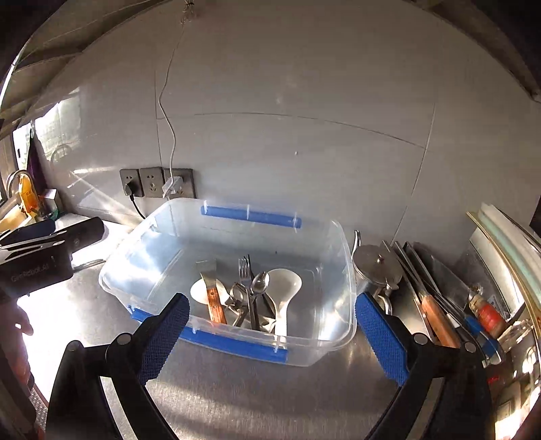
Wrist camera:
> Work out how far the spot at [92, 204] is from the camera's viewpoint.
That's 639 millimetres.
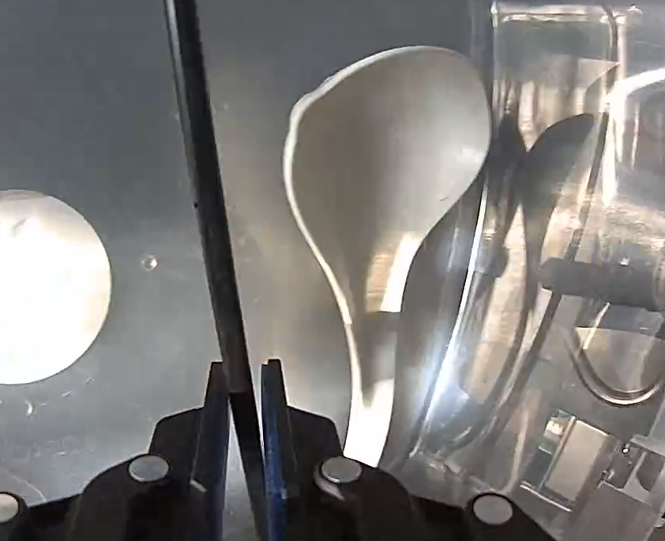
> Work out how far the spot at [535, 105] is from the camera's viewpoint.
That's 215 millimetres.
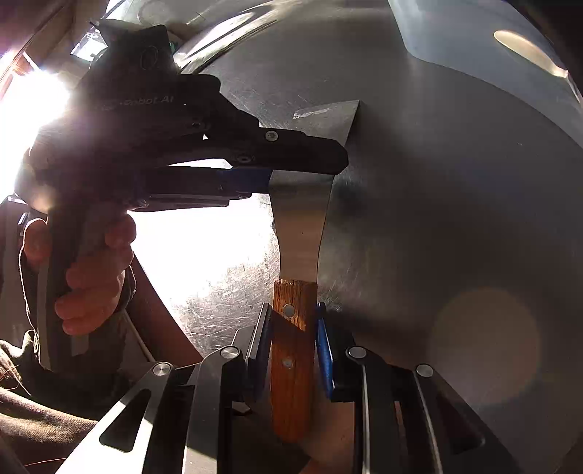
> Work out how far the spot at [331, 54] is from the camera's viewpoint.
That's 179 millimetres.
